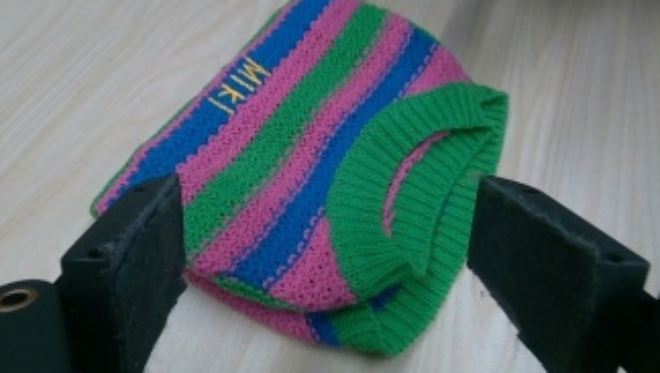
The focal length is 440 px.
How far off is the garment at [316, 135] from whoever took this picture?
A: 0.199 metres
B: 0.049 metres
C: 0.099 metres
D: 0.024 metres
Answer: A
Let me know the depth of the surface at [628, 369].
A: 0.075 metres
B: 0.134 metres
C: 0.042 metres
D: 0.239 metres
Answer: A
How far is the surface at [473, 270] from where the picture was taken?
A: 0.052 metres
B: 0.110 metres
Answer: B
Is the surface at [76, 43] nearer the camera than the surface at [392, 369], or is it the reverse?
A: the surface at [76, 43]
B: the surface at [392, 369]
Answer: B
